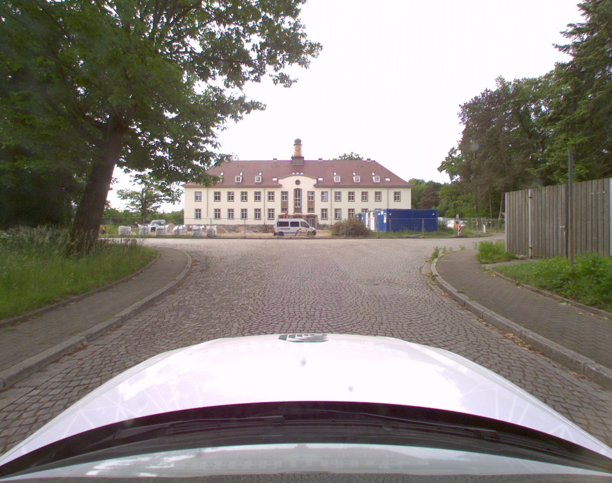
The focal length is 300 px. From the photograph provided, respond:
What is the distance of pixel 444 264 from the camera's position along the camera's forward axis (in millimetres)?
10657

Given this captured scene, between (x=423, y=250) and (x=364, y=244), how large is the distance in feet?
14.5

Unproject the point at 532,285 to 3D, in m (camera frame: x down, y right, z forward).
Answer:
(0.93, 4.97, 6.72)

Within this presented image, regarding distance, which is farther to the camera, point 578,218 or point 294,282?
point 578,218

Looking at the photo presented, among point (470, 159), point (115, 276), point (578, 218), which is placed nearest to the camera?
point (115, 276)

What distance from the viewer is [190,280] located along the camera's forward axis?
828 centimetres

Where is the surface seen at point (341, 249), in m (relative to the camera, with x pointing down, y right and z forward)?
(0.42, 1.93, 16.63)

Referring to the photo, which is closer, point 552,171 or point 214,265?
point 214,265

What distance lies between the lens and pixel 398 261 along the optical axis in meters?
12.1

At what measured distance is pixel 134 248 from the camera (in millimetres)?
11008

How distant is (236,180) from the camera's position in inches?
2558

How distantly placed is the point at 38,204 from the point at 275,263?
1050cm

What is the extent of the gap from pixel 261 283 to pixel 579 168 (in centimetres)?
2073

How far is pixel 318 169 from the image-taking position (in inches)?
2717

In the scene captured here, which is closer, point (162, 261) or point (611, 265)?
point (611, 265)

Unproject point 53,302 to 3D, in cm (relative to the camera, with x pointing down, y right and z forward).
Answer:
(105, -445, 519)

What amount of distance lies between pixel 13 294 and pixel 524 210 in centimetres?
1474

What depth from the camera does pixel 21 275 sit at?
5793mm

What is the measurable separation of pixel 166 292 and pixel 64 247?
5.97 meters

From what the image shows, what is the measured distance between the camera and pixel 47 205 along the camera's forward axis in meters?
12.2

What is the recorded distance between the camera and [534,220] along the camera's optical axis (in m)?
10.8

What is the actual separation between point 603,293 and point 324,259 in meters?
8.15

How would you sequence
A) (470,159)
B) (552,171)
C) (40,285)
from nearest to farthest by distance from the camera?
(40,285)
(552,171)
(470,159)
